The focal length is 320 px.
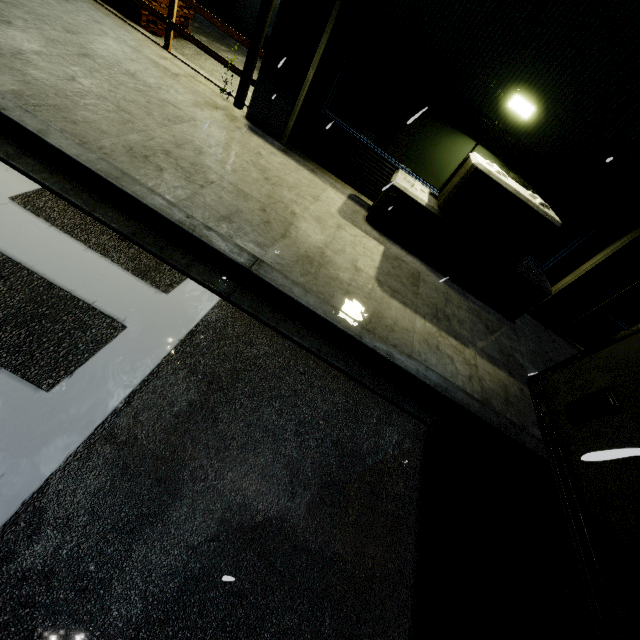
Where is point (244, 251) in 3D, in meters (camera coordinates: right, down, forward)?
(-0.98, -0.89, 4.17)

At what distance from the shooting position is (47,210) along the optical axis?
11.4 ft

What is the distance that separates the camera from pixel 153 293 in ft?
11.4

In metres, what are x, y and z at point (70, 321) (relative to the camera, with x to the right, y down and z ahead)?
(-2.24, 0.01, 2.88)

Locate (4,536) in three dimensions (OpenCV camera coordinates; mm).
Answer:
(-1895, 1300, 1922)

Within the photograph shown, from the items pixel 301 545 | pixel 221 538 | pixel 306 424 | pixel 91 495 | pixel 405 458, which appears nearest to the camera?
pixel 91 495

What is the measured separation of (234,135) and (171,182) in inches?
101

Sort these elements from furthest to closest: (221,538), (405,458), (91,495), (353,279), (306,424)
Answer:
(353,279) > (405,458) > (306,424) > (221,538) > (91,495)

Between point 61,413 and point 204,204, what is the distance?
308 cm

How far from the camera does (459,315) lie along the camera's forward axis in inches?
237

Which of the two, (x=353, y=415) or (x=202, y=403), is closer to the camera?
(x=202, y=403)

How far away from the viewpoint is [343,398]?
12.5 feet

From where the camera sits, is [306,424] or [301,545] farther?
[306,424]

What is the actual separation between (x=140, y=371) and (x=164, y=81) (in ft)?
20.7

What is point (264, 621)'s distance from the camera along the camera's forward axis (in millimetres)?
2238

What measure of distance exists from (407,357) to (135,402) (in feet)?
10.7

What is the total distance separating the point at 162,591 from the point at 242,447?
1.07 m

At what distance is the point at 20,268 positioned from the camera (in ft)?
9.71

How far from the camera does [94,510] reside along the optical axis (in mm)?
2180

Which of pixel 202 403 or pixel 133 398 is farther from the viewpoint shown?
pixel 202 403

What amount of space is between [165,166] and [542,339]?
26.8 ft

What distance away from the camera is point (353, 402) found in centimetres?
385

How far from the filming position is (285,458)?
3.03m
